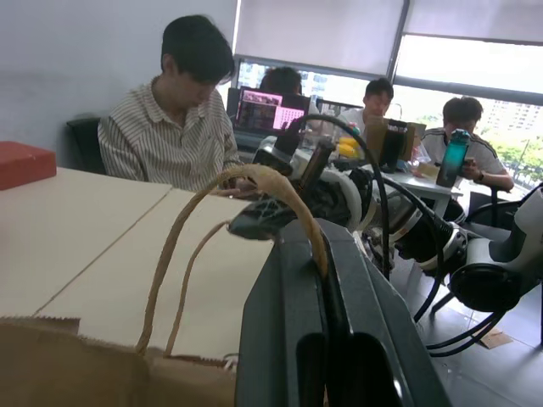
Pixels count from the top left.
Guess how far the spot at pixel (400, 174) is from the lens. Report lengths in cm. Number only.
146.3
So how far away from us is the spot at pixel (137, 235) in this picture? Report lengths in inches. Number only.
22.3
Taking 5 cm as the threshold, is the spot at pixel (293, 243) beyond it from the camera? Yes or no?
Yes.
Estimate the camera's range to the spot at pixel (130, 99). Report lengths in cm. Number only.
98.0
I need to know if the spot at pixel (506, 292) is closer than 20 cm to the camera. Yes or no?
No.
